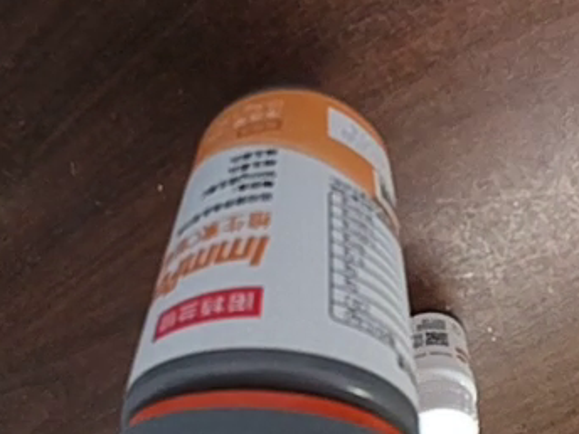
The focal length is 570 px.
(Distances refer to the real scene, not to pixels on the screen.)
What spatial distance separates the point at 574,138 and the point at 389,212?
0.116 m

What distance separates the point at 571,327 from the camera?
227mm

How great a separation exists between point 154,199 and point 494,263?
0.462 feet

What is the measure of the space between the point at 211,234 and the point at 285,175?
19 mm

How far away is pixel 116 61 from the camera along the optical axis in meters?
0.205

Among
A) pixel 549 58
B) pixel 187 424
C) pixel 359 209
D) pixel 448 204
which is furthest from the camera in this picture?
pixel 448 204

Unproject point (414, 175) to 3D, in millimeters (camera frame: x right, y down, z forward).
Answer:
(47, -15, 209)

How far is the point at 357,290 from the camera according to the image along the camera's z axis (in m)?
0.092

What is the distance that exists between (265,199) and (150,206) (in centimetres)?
13.4

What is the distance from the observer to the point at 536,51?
0.603ft

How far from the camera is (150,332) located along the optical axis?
0.092 meters

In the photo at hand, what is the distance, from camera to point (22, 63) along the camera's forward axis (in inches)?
8.26

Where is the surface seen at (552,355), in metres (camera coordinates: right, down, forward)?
(0.119, 0.063, 0.233)

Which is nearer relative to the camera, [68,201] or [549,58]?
[549,58]

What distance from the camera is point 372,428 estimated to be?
7.7 cm

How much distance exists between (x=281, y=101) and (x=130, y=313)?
15.8cm

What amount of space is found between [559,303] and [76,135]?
21.5cm

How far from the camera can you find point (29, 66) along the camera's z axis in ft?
0.689

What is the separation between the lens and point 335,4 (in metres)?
0.187

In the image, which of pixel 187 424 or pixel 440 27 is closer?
pixel 187 424

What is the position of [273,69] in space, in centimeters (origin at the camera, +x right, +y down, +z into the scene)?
(-0.5, -5.3, 19.9)

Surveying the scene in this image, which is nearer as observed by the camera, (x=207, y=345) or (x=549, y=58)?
(x=207, y=345)

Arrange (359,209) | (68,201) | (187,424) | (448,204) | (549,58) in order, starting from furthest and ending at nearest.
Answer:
(68,201) → (448,204) → (549,58) → (359,209) → (187,424)
